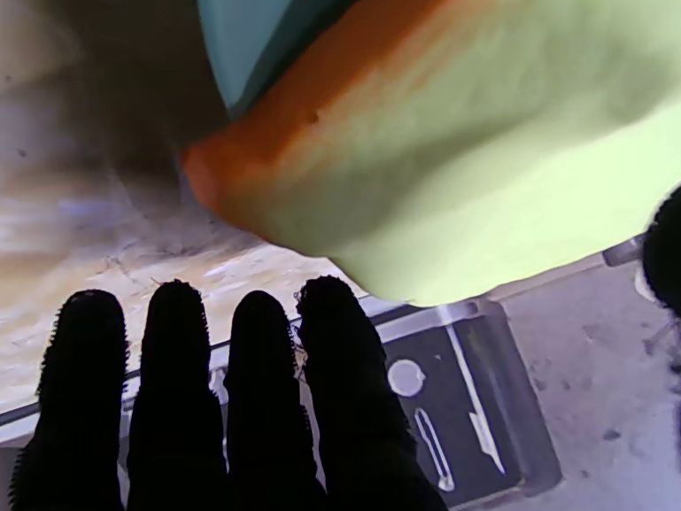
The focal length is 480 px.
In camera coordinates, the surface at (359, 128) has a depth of 7 cm.
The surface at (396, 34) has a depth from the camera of 7 cm.
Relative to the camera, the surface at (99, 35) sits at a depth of 8 cm.
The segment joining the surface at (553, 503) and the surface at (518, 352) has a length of 8 cm.
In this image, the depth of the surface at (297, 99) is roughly 7 cm.
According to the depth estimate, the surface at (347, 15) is 7 cm from the camera.
